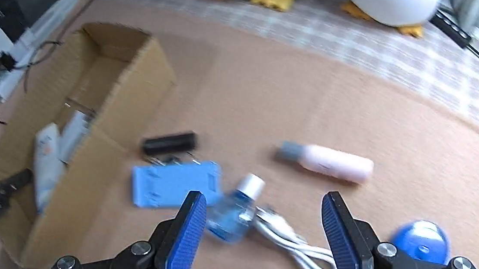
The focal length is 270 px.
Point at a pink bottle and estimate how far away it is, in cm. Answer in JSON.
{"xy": [337, 164], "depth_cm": 19.4}
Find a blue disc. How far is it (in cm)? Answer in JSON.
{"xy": [424, 240], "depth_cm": 15.8}
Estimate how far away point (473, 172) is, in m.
0.186
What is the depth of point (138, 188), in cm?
21.4
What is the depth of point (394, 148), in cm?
21.1
